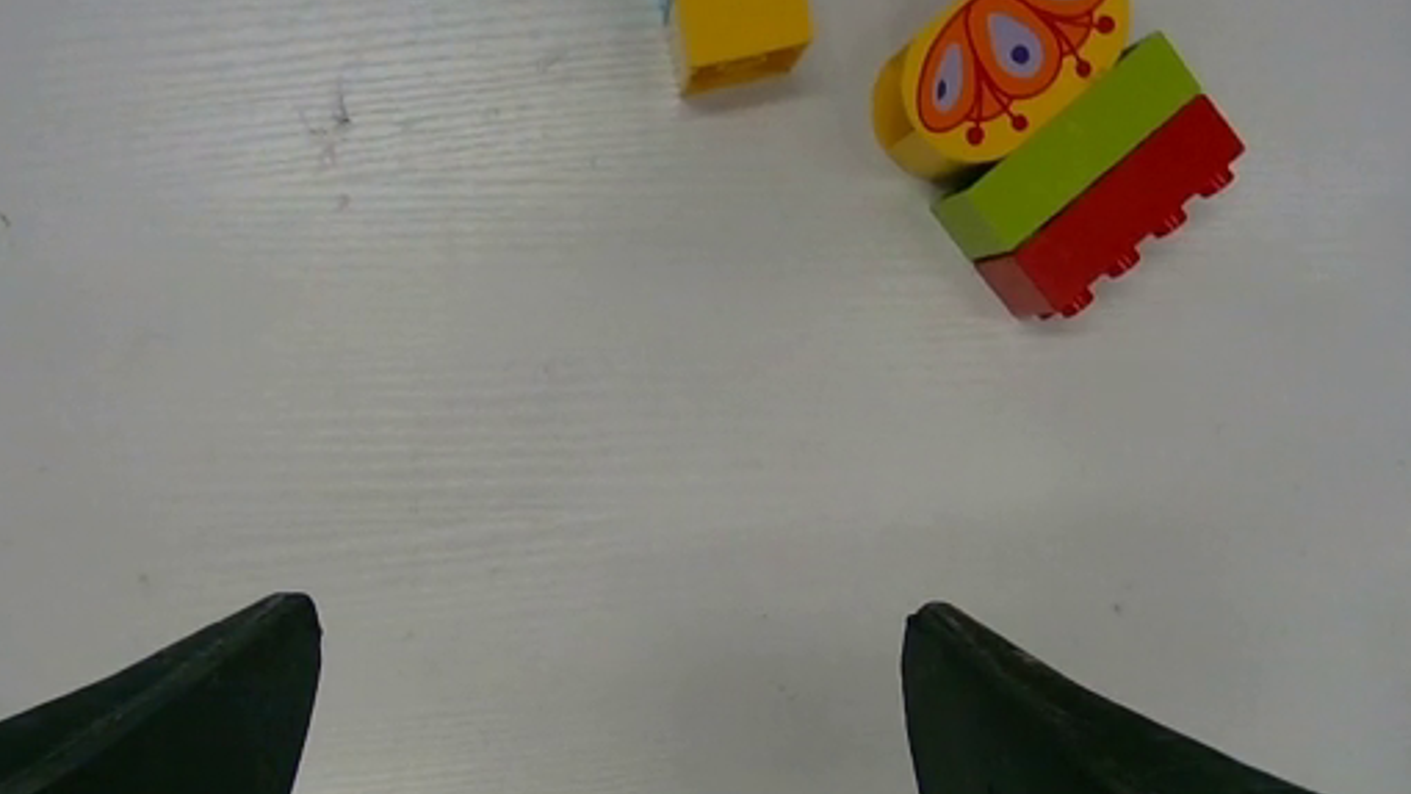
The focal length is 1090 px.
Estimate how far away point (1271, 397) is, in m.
0.312
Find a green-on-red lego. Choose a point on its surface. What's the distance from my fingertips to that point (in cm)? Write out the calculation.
Where the fingertips would meet: pixel (601, 621), depth ≈ 14.9 cm
Green-on-red lego: pixel (1061, 161), depth ≈ 26.9 cm
Ahead = object depth − fingertip depth = 26.9 − 14.9 = 12.0 cm
Right of the fingertips ≈ 11.0 cm
Down from the fingertips ≈ -10.1 cm
Straight-line distance = √(ahead² + right² + down²) = √(12.0² + 11.0² + (-10.1)²) = 19.2 cm
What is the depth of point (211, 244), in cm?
29.2
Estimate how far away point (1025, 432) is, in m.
0.310
